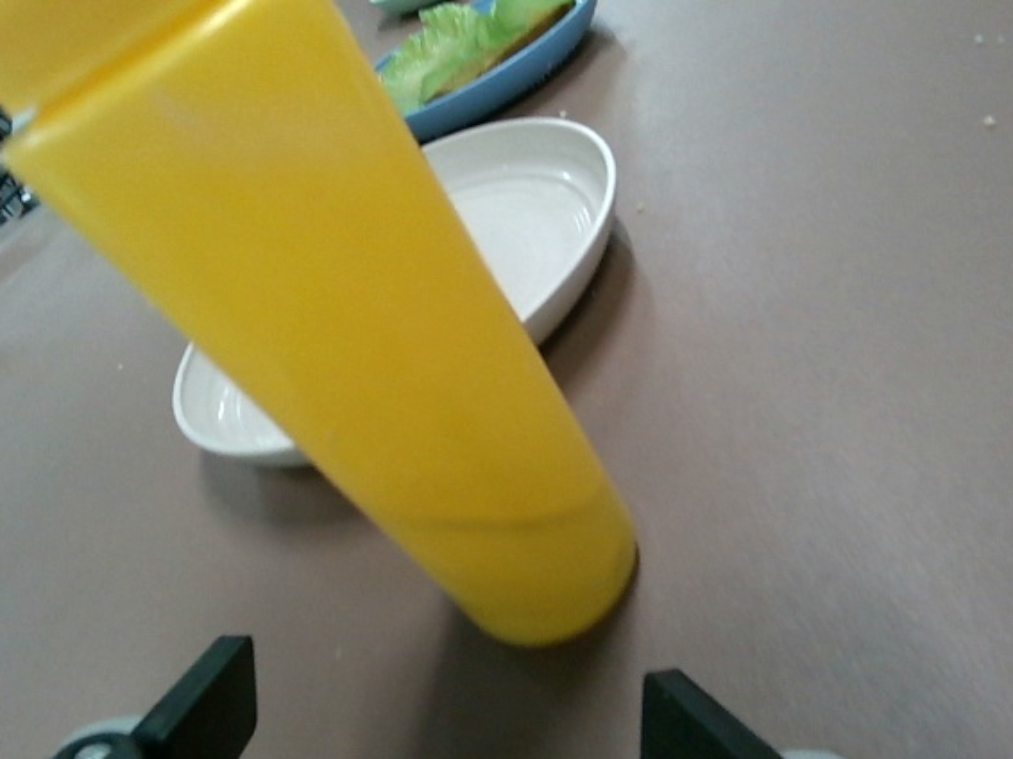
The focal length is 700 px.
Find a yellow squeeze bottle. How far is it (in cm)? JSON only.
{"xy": [215, 133], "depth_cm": 7.6}
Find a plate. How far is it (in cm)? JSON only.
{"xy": [530, 181], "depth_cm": 30.2}
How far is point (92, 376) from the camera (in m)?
0.409
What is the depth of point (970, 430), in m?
0.149
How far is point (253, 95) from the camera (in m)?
0.076
